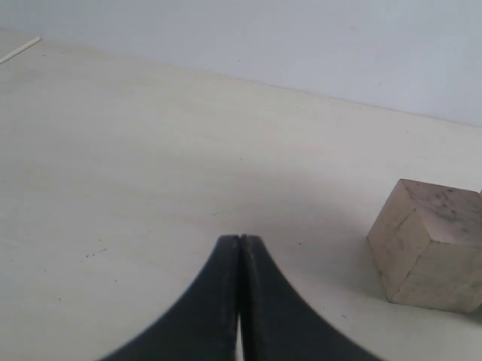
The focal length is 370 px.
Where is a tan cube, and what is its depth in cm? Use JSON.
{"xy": [425, 233], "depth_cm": 28.1}
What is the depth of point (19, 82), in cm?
54.0
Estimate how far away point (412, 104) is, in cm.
65.4
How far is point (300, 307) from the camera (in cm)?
7.7
